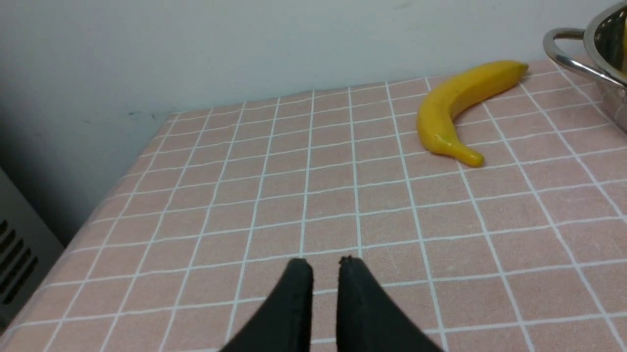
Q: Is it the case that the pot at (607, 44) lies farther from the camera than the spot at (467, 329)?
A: yes
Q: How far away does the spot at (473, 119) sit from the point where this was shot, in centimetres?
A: 45.8 centimetres
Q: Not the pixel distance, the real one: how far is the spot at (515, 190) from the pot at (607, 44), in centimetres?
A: 18.1 centimetres
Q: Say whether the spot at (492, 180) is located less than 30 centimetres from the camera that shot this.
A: no
